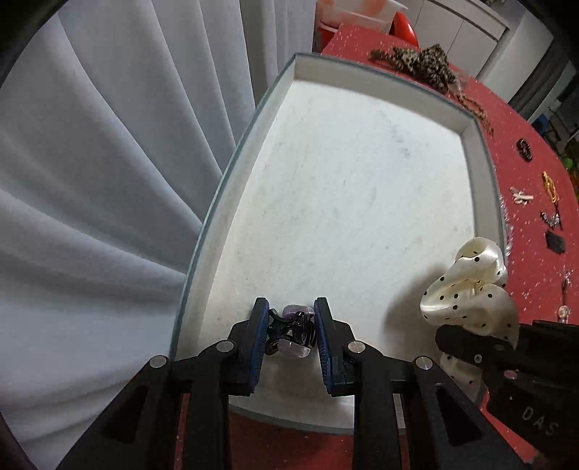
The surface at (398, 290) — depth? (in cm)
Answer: 13.9
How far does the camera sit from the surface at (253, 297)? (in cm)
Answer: 13.9
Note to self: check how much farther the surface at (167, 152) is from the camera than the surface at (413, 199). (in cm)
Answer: 11.5
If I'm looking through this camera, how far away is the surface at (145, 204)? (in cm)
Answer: 25.9
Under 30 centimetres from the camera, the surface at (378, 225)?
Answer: Yep
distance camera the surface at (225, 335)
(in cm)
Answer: 13.3
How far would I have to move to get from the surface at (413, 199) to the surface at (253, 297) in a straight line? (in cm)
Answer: 14.1
